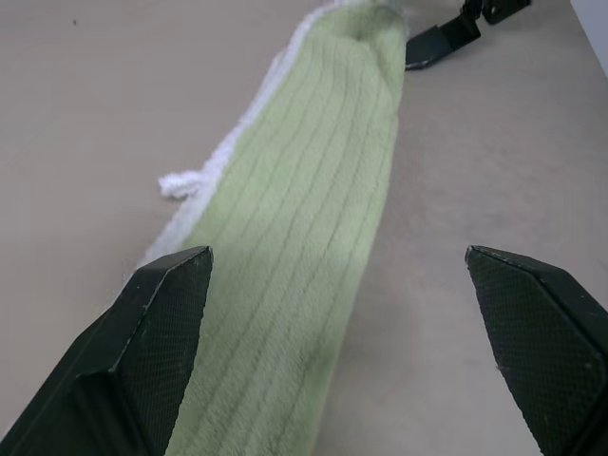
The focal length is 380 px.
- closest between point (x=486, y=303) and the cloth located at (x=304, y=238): point (x=486, y=303)
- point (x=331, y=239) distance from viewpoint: 18.9 cm
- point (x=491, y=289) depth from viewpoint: 9.1 cm
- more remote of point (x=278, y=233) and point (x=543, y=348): point (x=278, y=233)
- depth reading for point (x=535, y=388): 7.3 cm
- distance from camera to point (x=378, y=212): 20.0 cm
